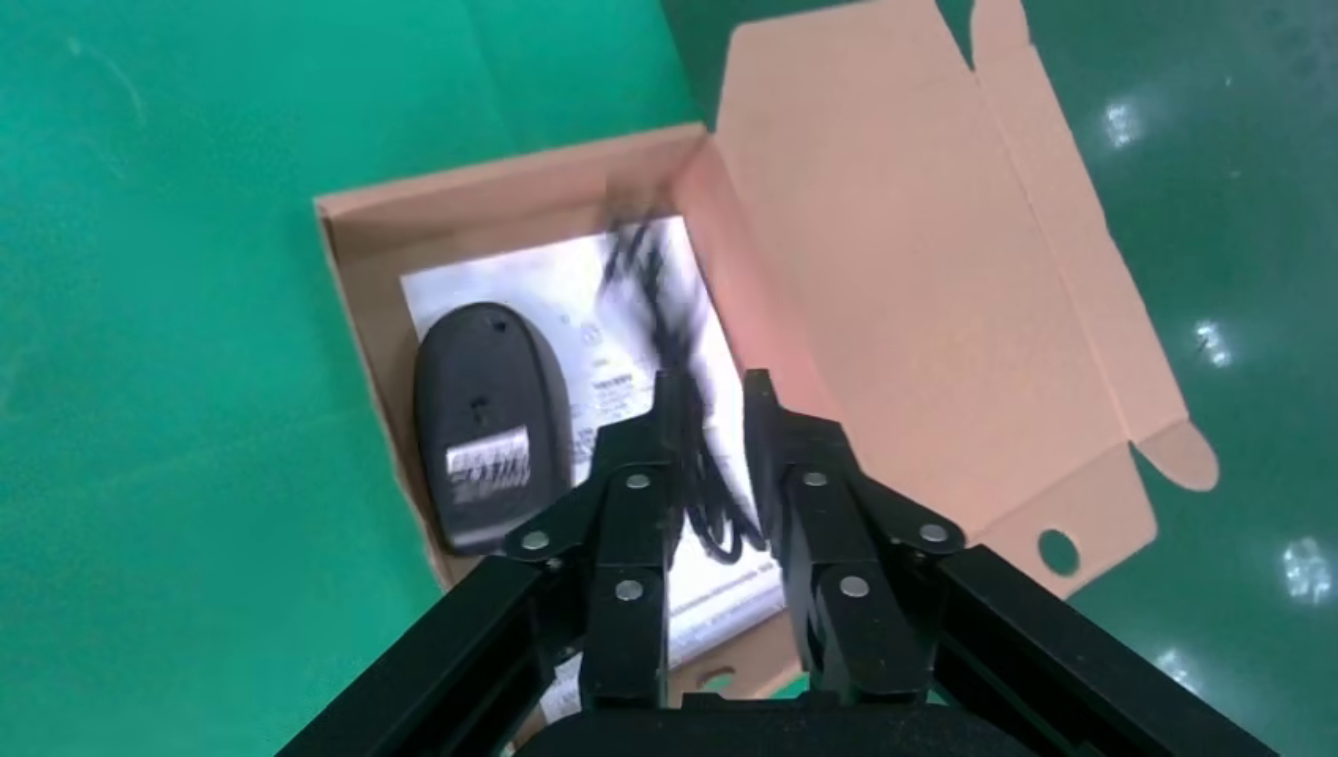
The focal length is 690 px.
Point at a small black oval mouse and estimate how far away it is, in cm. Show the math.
Position in the image: (489, 390)
Edges: (419, 439), (568, 412)
Size in the image = sqrt((568 - 419)^2 + (439 - 412)^2) = 151 px
Real size ≈ 6.4 cm
Distance = focal length * real size / size in the image = 690 * 6.4 / 151 = 29.2 cm
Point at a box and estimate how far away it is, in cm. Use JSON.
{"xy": [879, 193], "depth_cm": 36.6}
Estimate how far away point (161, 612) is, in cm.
25.3
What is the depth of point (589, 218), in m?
0.35
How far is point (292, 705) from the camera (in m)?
0.26
